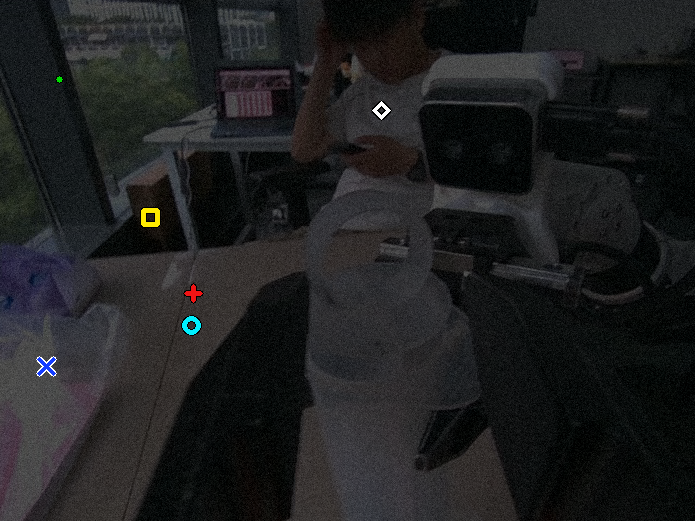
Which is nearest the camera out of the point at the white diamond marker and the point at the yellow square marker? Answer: point at the white diamond marker
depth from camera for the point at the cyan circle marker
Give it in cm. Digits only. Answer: 43.7
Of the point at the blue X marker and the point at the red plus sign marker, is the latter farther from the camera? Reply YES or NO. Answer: YES
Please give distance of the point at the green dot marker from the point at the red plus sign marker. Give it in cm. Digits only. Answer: 102.4
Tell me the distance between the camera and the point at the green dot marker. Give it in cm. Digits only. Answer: 113.0
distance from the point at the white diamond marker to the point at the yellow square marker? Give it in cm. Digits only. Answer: 82.8
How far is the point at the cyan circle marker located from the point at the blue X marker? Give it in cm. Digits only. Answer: 12.9
